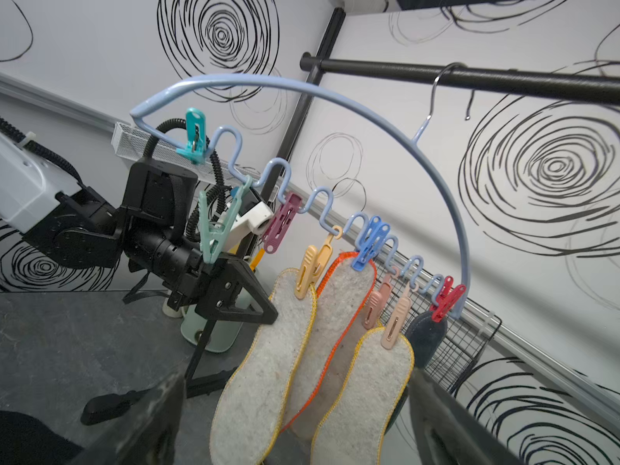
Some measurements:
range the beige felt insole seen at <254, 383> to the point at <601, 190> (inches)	23.0
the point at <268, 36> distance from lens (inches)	28.5
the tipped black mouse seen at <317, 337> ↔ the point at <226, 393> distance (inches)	no tipped black mouse visible
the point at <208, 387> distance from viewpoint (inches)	21.4
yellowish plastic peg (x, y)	<306, 274>
